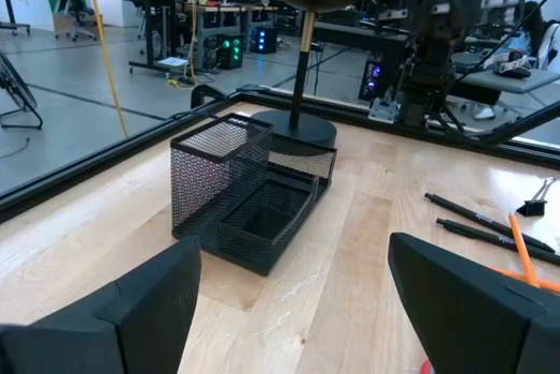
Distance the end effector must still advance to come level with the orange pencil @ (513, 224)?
In the gripper's forward direction, the gap from the tips to the orange pencil @ (513, 224) measures 264 mm.
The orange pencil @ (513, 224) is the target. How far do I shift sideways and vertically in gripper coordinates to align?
To center the orange pencil @ (513, 224) on the tool axis, the gripper moves 282 mm to the right and 124 mm down.
